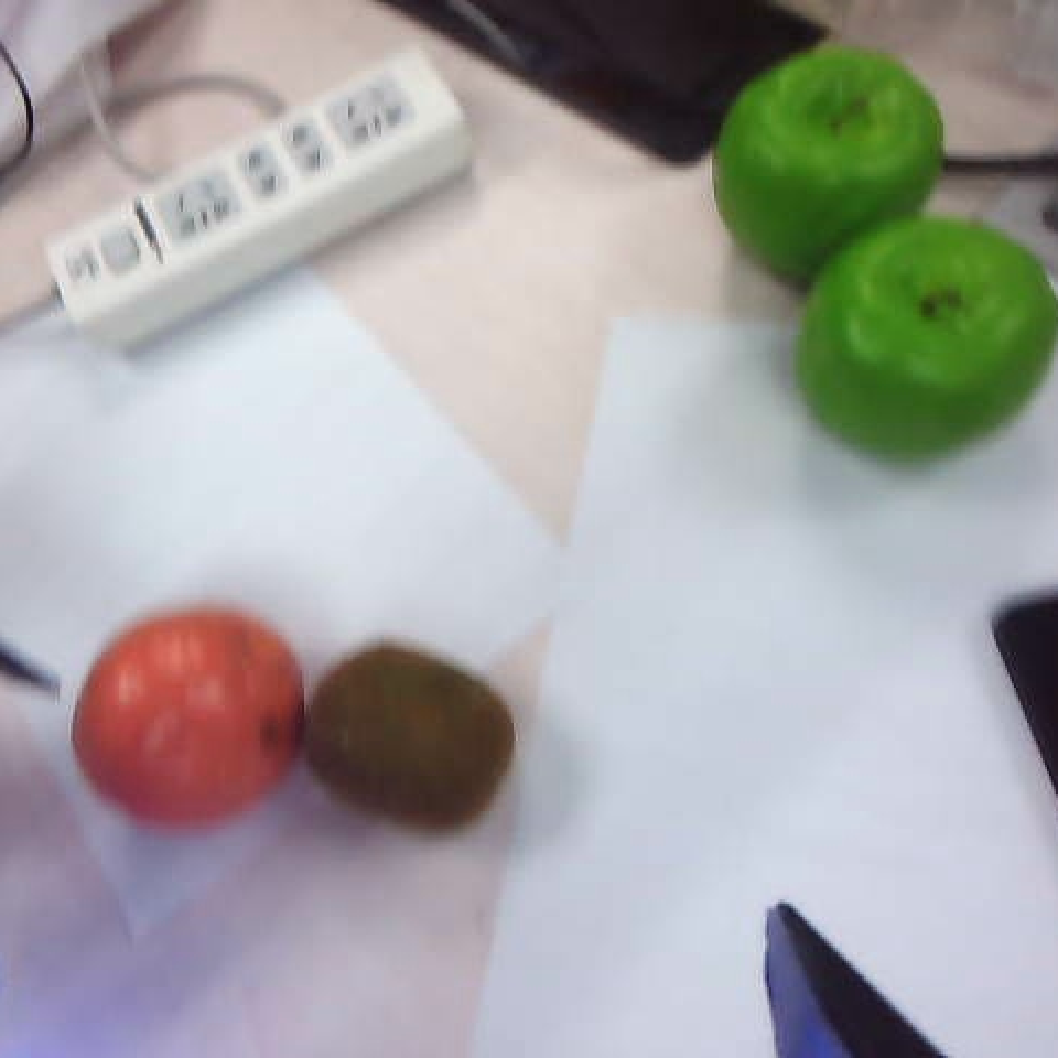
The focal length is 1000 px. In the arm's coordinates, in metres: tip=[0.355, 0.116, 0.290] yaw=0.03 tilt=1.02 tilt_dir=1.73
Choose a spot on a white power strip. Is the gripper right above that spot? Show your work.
White power strip: pixel (258, 197)
Spot straight below the gripper: (610, 994)
Offset right in the image ≈ -0.139 m
Offset up in the image ≈ 0.315 m
Image right, in the arm's axes = (cos(yaw), sin(yaw)) = (cos(0.03), sin(0.03)) = (1.000, 0.030)
Image up, in the arm's axes = (-sin(yaw), cos(yaw)) = (-0.030, 1.000)
Move = offset right · image right + offset up · image up = -0.139 · (1.000, 0.030) + 0.315 · (-0.030, 1.000) = (-0.148, 0.311) m
Goal = tip + move = (0.355, 0.116) + (-0.148, 0.311) = (0.207, 0.427) m
Length of the move = √((-0.148)² + 0.311²) = 0.344 m
Lined up (within 0.02 m)? 0.344 ≥ 0.02, so no
